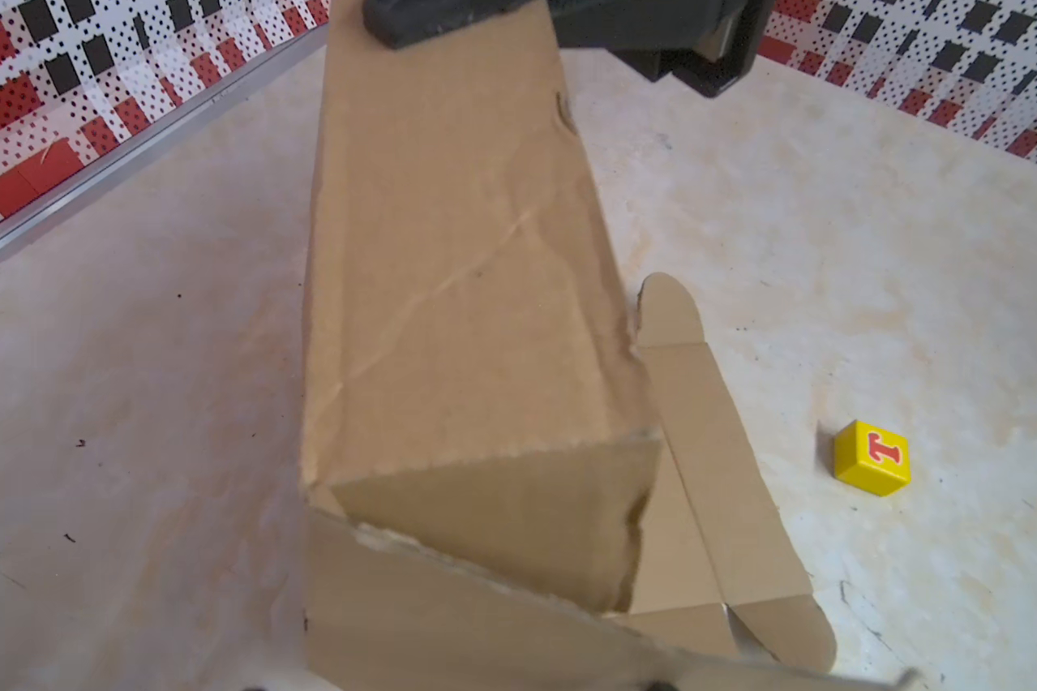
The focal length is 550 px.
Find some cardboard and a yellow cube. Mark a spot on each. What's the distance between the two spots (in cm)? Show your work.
Cardboard: pixel (481, 438), depth ≈ 6.9 cm
Yellow cube: pixel (870, 451), depth ≈ 30.3 cm
Offset in the image plane ≈ 22.6 cm
Depth offset = 30.3 − 6.9 = 23.4 cm
Total distance = √(offset in the image plane² + depth offset²) = √(22.6² + 23.4²) = 32.5 cm
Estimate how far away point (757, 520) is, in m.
0.292
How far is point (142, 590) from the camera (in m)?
0.249
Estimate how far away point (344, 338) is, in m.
0.080
